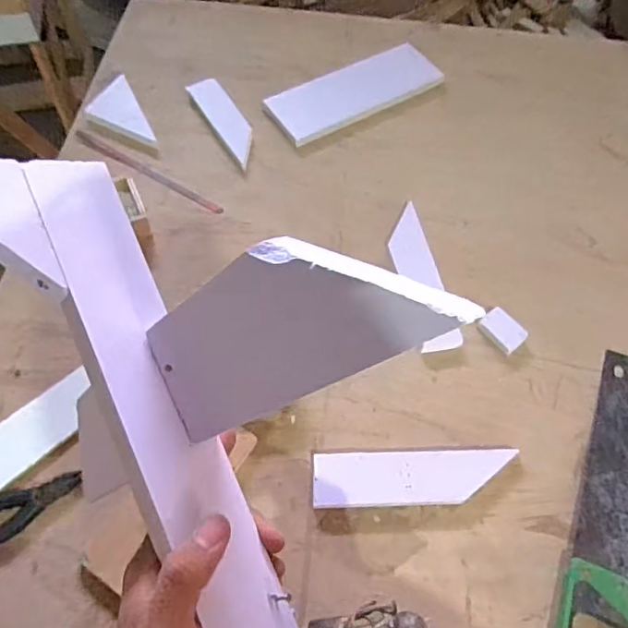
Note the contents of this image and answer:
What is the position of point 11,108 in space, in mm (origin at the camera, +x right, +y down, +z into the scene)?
(-874, -594, 1583)

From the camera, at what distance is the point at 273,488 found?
66.9cm

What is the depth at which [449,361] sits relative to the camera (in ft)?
2.495

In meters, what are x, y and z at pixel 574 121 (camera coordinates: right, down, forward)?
(0.491, -0.362, 1.031)

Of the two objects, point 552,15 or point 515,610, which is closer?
point 515,610

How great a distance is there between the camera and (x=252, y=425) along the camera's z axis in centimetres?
69.4

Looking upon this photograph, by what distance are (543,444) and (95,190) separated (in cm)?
62.8

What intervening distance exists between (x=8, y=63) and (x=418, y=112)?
1.192 m

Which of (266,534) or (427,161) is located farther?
(427,161)

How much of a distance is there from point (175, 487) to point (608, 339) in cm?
71.2

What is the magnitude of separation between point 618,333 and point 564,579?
1.173ft

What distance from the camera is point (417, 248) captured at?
32.99 inches

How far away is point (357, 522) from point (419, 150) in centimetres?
65.0

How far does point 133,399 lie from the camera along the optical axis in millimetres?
294

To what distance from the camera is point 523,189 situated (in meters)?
0.949

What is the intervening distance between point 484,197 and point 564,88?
36.1 cm

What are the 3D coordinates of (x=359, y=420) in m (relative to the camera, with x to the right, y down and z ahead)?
(0.059, 0.137, 0.701)

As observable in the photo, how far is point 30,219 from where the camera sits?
29.7cm

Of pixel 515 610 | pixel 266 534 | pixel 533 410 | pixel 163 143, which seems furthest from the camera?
pixel 163 143

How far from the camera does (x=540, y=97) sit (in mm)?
1077

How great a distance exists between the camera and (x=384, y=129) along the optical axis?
994 mm

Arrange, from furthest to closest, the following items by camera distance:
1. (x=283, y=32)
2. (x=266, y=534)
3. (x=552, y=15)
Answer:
(x=552, y=15) → (x=283, y=32) → (x=266, y=534)

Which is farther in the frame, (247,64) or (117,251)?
(247,64)
